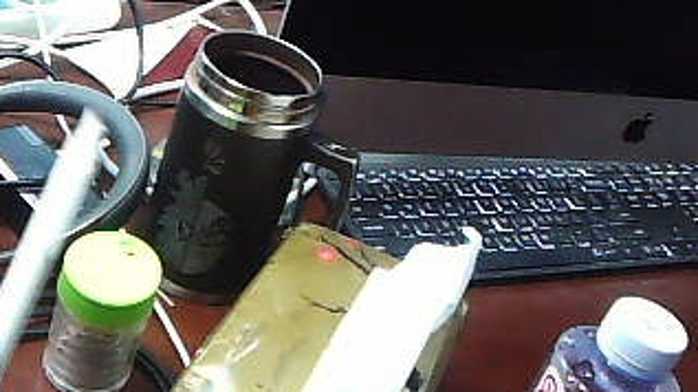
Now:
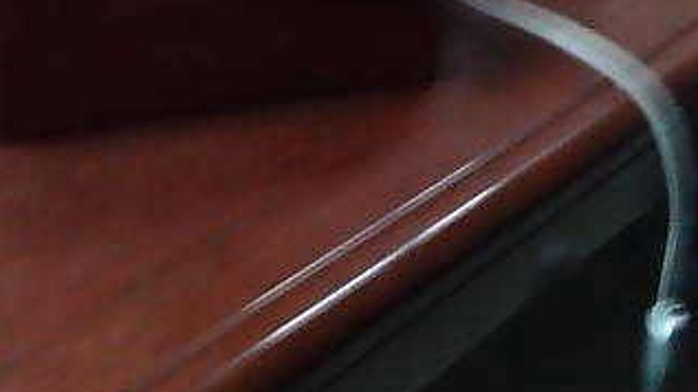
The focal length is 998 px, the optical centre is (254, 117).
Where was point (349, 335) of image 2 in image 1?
out of view
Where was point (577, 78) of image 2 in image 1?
out of view
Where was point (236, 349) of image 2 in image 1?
out of view
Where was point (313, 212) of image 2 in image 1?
out of view
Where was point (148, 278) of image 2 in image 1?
out of view
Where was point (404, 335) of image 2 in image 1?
out of view
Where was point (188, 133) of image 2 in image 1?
out of view
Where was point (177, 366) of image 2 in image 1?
out of view
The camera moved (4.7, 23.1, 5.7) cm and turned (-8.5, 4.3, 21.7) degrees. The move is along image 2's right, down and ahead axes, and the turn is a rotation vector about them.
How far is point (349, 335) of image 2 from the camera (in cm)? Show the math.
In image 1: out of view, so can't triangulate
Depth ≈ 27.4 cm
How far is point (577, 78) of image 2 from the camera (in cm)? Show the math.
In image 1: out of view, so can't triangulate
Depth ≈ 35.6 cm
